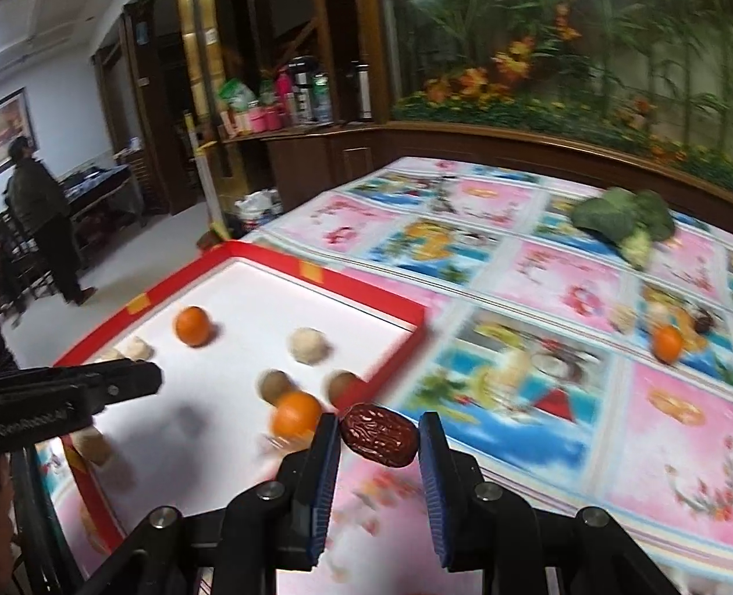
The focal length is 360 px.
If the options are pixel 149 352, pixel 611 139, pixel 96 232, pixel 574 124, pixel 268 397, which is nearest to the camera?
pixel 268 397

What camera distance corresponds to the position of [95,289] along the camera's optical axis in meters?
2.135

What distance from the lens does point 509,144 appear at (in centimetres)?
105.7

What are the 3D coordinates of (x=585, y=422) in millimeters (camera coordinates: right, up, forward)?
(133, -73, 179)

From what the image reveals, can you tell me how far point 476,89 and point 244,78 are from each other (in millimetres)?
1328

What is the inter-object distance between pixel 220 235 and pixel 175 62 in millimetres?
2456

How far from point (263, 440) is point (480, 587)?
0.432 ft

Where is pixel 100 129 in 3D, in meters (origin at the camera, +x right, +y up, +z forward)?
(-3.357, 2.238, 3.241)

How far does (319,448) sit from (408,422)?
1.34 inches

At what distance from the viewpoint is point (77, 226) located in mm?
2762

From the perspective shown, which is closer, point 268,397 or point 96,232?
point 268,397

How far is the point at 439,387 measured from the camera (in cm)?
22.0

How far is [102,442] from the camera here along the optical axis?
0.593 feet

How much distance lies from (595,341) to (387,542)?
20.7 centimetres

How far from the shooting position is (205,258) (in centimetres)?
35.3

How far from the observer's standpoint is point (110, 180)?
2.612 meters

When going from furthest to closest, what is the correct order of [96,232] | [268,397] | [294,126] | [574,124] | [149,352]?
[96,232] → [294,126] → [574,124] → [149,352] → [268,397]

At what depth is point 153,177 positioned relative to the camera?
3006mm

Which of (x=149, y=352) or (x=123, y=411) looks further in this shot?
(x=149, y=352)

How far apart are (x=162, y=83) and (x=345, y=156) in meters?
2.709

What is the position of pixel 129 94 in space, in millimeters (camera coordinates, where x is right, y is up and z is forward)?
(-2916, 2609, 3183)

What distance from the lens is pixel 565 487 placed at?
0.487 feet
